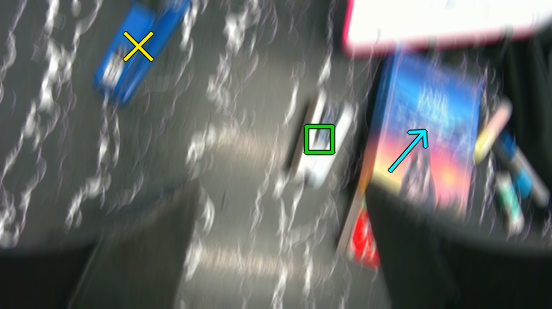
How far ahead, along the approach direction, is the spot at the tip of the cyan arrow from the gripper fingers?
Roughly 180 mm
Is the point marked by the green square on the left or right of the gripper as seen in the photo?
Right
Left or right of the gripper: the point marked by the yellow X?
Left
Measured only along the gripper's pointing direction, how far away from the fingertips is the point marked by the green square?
Roughly 149 mm
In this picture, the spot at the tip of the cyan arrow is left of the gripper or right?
Right
